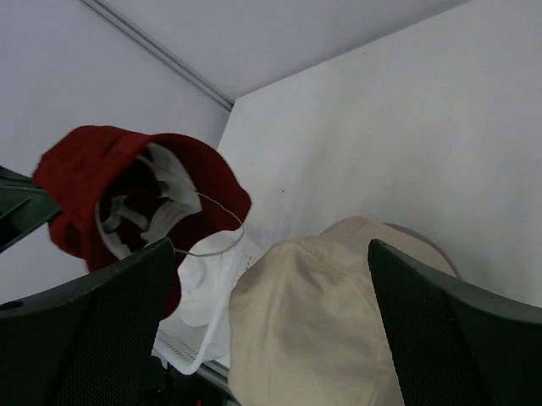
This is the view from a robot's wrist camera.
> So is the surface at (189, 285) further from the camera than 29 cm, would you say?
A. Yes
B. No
A.
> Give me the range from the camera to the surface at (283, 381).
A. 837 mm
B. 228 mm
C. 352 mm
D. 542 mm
B.
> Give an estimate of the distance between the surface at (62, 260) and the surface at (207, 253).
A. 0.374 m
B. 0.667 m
A.
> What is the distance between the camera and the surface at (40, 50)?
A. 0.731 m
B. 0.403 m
A.
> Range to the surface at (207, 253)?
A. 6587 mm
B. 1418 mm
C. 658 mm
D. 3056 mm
C.
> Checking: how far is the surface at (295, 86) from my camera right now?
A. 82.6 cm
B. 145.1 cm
A.
